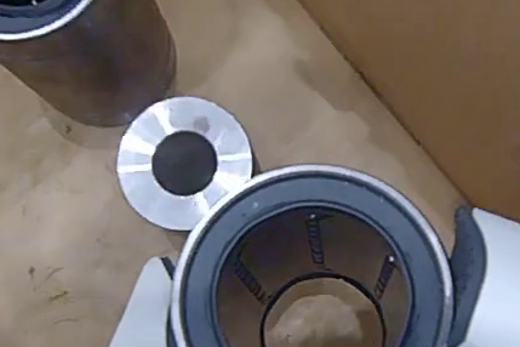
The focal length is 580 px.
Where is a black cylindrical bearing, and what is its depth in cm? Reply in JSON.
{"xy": [298, 229], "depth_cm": 11.1}
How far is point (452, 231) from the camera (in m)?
0.207
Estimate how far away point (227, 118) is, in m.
0.160
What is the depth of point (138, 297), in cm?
10.6
